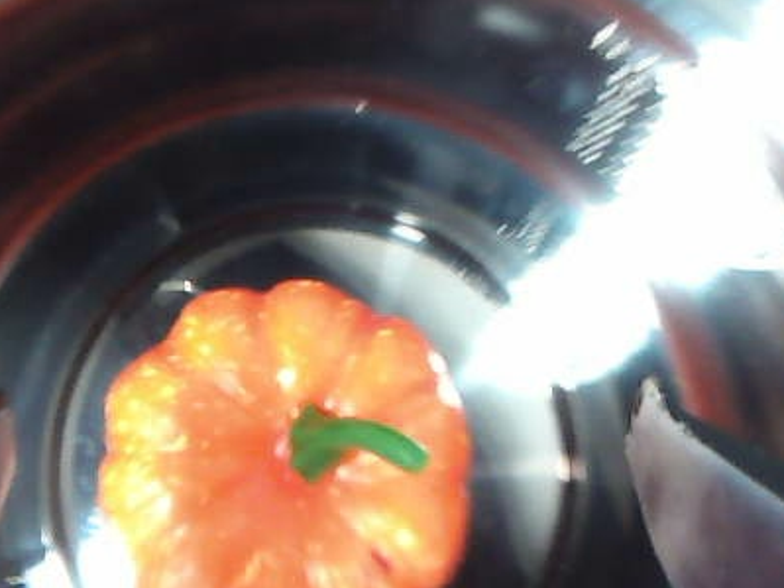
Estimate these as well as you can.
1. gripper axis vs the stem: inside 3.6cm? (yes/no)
yes
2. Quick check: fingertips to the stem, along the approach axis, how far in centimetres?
2.6cm
